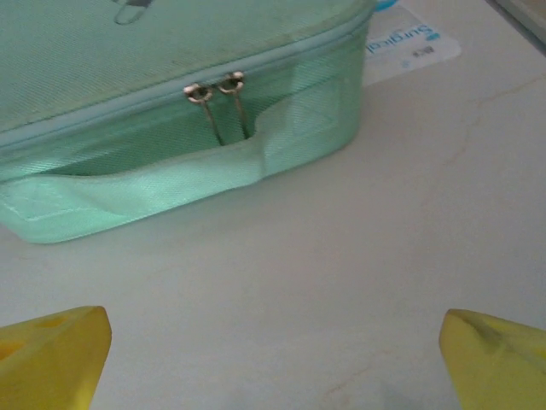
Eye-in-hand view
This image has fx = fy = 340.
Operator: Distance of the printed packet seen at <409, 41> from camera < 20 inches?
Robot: Yep
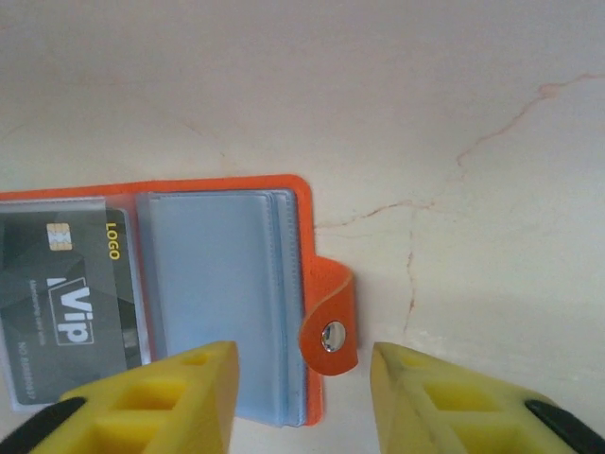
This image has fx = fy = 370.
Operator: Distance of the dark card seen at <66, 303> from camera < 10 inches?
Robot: Yep
